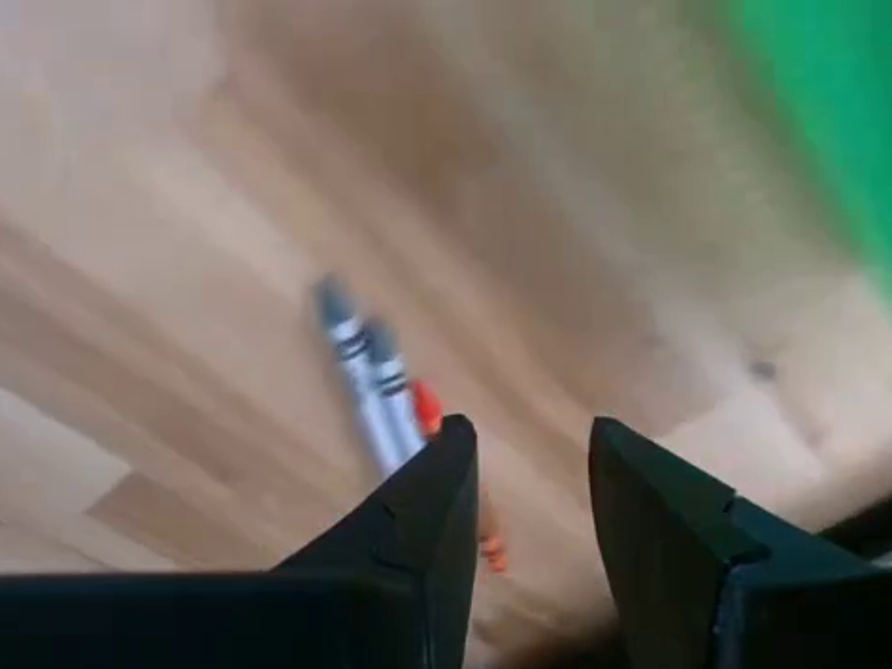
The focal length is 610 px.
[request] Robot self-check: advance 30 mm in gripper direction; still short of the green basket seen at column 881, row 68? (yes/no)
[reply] Yes.
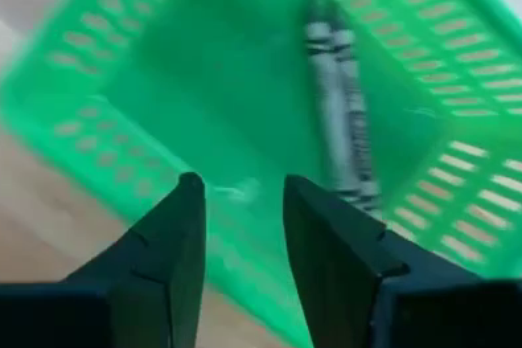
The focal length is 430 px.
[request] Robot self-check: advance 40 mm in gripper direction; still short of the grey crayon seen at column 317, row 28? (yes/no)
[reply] Yes.
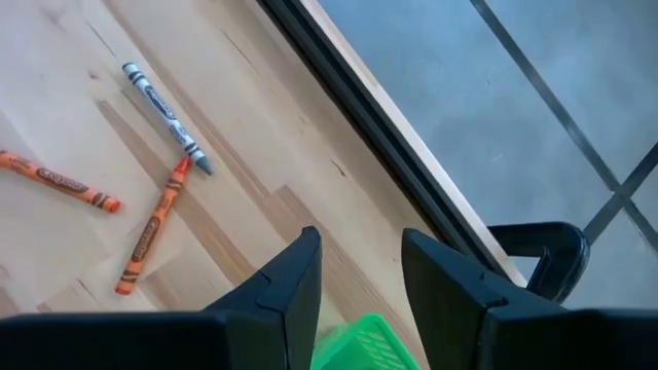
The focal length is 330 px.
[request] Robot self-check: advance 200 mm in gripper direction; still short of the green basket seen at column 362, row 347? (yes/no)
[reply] No.
